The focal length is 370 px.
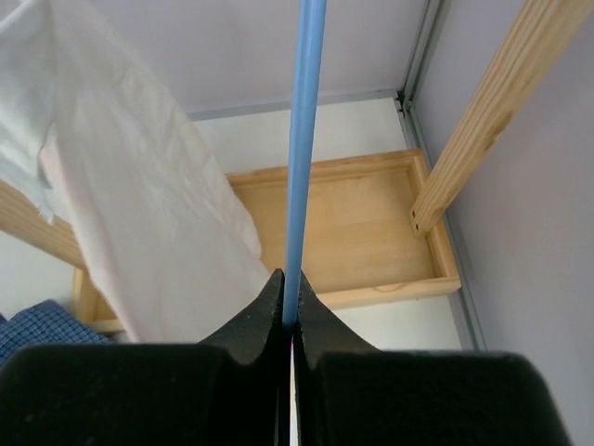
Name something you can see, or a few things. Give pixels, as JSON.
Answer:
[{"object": "hanger", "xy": [302, 139]}]

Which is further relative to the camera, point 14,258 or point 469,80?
point 14,258

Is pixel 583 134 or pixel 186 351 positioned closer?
pixel 186 351

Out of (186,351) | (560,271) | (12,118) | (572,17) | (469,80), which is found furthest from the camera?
(469,80)

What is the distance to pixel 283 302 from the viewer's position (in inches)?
4.12

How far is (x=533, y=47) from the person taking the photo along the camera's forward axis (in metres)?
0.263

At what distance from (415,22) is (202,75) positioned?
0.383m

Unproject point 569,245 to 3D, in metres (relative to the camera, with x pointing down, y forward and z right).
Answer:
(0.020, 0.359, 0.273)

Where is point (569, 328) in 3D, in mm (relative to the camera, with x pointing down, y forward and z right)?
(106, 373, 283)

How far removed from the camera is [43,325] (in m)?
0.499

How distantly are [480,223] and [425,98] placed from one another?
285mm

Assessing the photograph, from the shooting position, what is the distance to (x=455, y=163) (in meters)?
0.414

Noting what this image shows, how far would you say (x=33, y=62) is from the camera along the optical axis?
183mm

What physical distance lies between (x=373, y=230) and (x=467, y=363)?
0.579 metres

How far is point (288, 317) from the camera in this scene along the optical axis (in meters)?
0.097

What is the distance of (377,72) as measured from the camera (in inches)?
27.47

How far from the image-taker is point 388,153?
1.992ft

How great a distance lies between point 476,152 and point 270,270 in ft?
1.121
